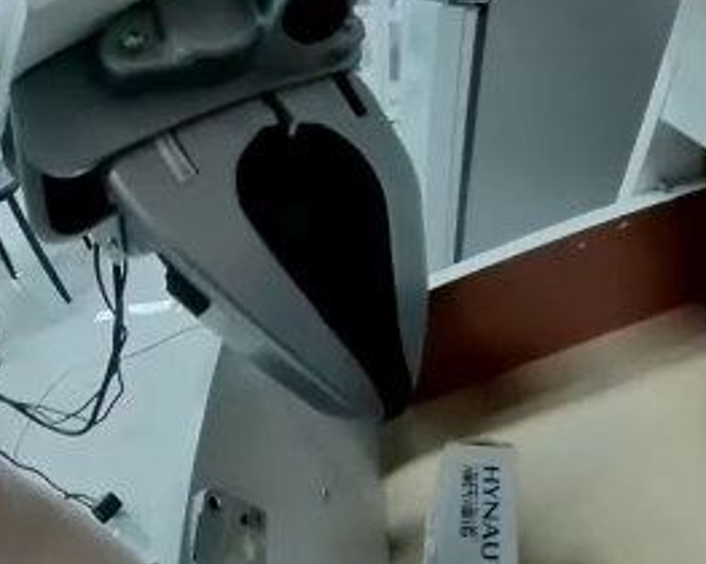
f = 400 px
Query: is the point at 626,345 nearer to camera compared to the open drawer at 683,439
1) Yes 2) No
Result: 2
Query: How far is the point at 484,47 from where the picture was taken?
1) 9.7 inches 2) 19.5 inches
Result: 2
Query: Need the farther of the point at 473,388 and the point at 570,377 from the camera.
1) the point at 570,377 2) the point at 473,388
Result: 2
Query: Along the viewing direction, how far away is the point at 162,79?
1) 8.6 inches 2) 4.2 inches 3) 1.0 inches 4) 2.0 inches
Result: 2
